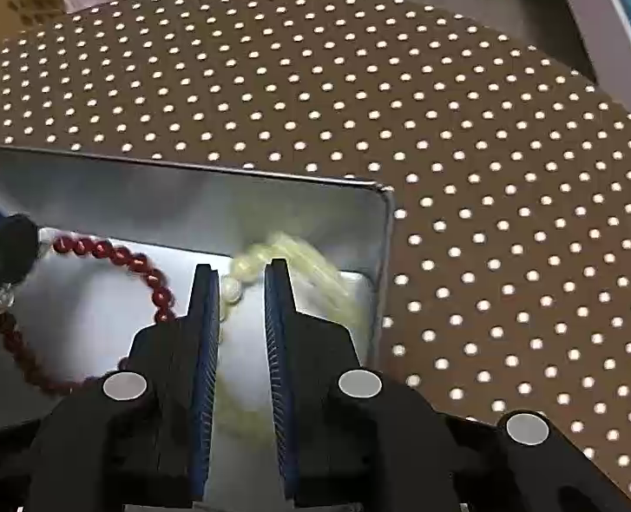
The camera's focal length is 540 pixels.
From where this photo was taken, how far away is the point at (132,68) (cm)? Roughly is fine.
25
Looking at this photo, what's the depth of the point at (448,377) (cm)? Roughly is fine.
19
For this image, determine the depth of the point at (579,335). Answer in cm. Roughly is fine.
19
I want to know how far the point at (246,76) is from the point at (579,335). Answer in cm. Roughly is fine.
19
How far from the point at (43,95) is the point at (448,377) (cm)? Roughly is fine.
23
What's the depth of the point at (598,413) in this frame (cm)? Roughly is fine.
18
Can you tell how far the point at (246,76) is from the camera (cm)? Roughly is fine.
24
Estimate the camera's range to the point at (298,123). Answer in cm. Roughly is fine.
23
